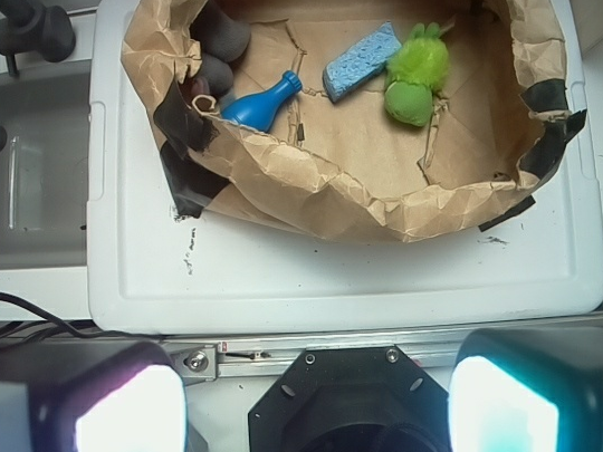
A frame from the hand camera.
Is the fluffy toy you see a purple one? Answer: No, the fluffy toy is bright green.
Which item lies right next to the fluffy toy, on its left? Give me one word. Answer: Sponge
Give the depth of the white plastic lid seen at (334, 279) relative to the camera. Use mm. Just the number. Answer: 282
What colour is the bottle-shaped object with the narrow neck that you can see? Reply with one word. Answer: Blue
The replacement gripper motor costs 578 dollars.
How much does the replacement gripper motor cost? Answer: 578 dollars
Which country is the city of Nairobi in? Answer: Kenya
